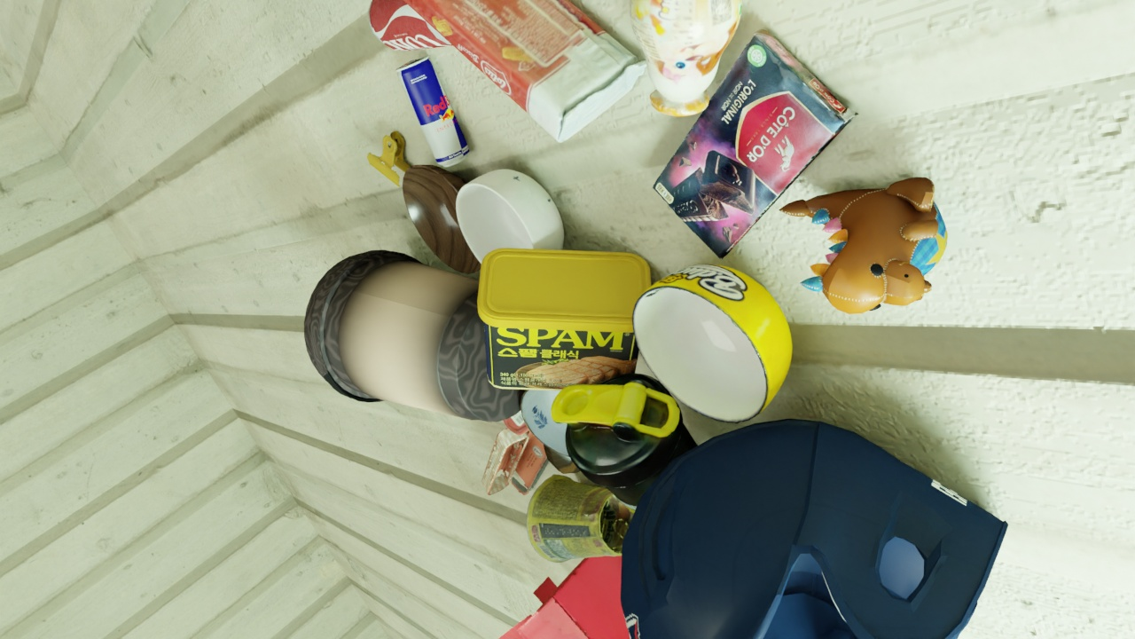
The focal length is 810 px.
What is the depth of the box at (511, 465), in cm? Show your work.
Opposite edges: (524, 431), (524, 494)
True size ≈ 7.9 cm
Size in pixels = 494 - 431 = 63 px
Depth = focal length · true size / size in pixels = 810 · 7.9 / 63 = 101.6 cm
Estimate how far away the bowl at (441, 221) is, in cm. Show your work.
Opposite edges: (433, 165), (453, 269)
True size ≈ 10.5 cm
Size in pixels = √((453 - 433)² + (269 - 165)²) = 106 px
Depth = focal length · true size / size in pixels = 810 · 10.5 / 106 = 80.2 cm
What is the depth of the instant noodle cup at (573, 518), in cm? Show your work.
Opposite edges: (527, 518), (630, 518)
True size ≈ 11.8 cm
Size in pixels = 630 - 527 = 103 px
Depth = focal length · true size / size in pixels = 810 · 11.8 / 103 = 92.8 cm
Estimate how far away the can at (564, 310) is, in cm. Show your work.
Opposite edges: (477, 287), (650, 285)
True size ≈ 14.4 cm
Size in pixels = √((650 - 477)² + (287 - 285)²) = 173 px
Depth = focal length · true size / size in pixels = 810 · 14.4 / 173 = 67.4 cm
